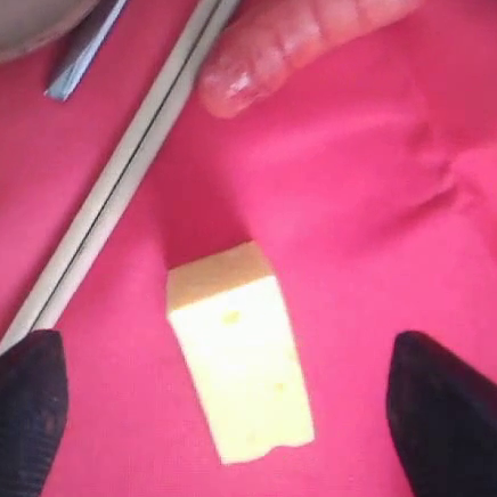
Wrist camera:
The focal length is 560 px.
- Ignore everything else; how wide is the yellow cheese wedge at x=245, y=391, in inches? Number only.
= 1.2
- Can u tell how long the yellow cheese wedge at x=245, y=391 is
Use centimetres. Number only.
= 6.5
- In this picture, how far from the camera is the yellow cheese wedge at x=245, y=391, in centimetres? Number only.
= 16.8
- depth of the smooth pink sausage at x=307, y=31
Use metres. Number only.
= 0.194
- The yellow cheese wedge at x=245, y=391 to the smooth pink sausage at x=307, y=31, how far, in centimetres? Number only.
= 12.1
